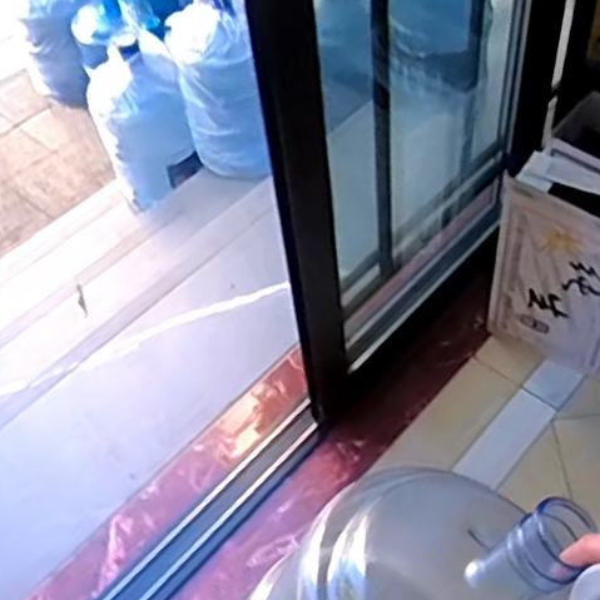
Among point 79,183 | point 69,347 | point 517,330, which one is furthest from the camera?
point 79,183

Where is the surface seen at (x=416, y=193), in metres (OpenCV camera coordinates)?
(0.239, -0.215, 1.704)

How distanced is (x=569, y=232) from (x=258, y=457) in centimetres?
70.4

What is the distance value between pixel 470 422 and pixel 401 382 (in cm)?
16.5

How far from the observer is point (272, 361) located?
1702 mm

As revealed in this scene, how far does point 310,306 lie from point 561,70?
760 mm

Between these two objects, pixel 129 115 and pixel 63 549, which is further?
pixel 129 115

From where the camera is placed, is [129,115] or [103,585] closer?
[103,585]

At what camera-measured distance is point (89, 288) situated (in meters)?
2.121

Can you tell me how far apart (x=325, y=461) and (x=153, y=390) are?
1.226 feet

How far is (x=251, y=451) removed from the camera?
1.588 metres

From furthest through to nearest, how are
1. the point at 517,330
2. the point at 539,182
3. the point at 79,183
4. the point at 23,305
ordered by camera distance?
the point at 79,183 → the point at 23,305 → the point at 517,330 → the point at 539,182

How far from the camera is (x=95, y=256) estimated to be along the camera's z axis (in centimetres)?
222.9

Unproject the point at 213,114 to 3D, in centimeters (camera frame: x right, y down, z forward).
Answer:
(-20.4, -45.3, 217.5)

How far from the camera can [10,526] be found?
1.590m

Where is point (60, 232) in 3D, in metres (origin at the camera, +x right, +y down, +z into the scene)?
(-0.690, -0.190, 2.622)

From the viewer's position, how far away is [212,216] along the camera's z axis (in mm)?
2118

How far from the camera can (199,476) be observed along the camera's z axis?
157.3cm

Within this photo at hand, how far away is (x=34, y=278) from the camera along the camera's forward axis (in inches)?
92.08

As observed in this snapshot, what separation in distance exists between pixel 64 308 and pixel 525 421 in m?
1.133

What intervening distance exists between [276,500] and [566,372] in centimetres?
62.7

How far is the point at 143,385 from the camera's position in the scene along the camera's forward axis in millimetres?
1679

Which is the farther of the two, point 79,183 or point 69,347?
point 79,183
